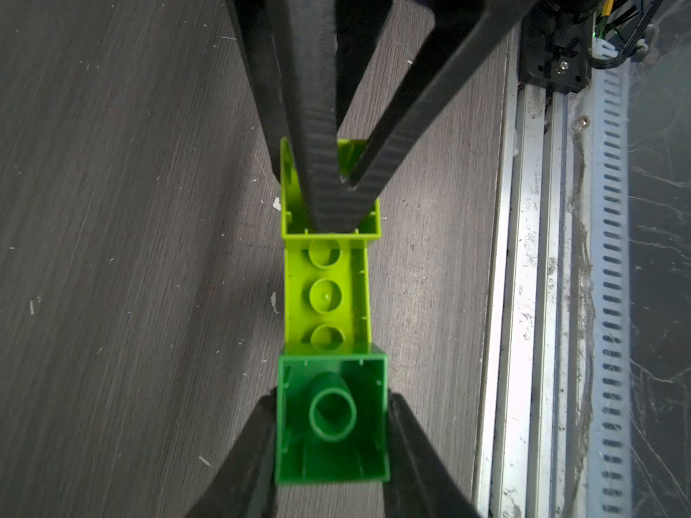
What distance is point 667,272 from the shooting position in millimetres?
287

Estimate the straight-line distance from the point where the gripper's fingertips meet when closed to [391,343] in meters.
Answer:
0.147

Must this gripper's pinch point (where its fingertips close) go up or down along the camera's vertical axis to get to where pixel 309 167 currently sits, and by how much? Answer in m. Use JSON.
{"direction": "up", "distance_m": 0.070}

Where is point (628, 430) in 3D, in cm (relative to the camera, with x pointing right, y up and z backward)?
(22.8, -13.0, -25.7)

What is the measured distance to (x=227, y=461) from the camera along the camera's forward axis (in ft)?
0.229

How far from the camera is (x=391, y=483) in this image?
65 mm

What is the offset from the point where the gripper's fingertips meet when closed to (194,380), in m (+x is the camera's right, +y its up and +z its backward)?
(-0.104, -0.035, -0.110)

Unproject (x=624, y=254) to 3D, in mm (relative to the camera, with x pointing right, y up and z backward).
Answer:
(254, 5, -283)

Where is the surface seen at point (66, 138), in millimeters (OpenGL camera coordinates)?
(-223, 90, -213)

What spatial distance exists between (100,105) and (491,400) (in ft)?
1.280

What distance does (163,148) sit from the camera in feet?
0.737

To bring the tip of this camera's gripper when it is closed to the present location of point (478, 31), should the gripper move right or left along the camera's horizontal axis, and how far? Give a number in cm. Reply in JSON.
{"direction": "right", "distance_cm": 3.7}

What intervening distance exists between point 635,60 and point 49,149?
56.4cm

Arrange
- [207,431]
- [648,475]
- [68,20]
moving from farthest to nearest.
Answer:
[648,475], [68,20], [207,431]

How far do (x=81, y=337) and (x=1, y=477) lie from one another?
9.0 cm

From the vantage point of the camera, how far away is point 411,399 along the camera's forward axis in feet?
0.765

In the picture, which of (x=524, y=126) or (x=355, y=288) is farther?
(x=524, y=126)

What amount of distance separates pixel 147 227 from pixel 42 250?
2.91 inches

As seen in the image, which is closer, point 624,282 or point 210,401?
point 210,401

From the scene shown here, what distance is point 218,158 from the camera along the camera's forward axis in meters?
0.232

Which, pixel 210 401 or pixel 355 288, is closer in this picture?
pixel 355 288

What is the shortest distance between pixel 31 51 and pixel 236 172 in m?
0.196

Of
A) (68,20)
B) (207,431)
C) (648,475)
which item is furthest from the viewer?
(648,475)

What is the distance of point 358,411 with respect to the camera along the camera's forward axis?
0.089m

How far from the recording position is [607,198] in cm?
29.1

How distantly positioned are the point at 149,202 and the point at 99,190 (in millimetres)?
39

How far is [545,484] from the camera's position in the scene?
24.0cm
